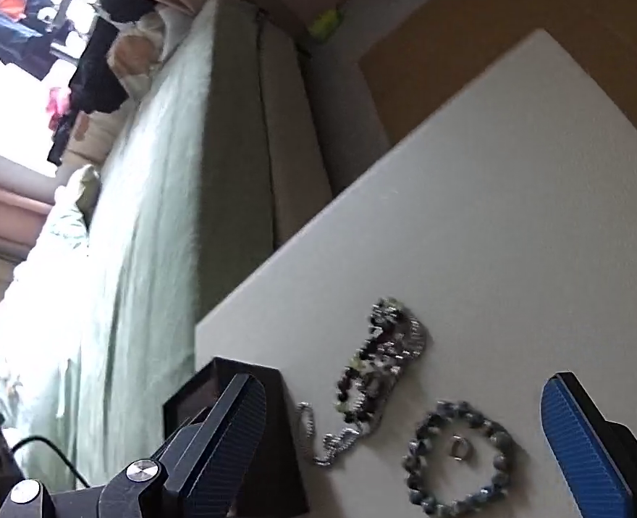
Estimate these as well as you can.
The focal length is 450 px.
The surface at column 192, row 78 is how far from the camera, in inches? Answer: It's roughly 38.7in from the lens.
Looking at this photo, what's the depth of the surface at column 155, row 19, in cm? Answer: 140.4cm from the camera.
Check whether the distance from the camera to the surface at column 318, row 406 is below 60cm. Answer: Yes
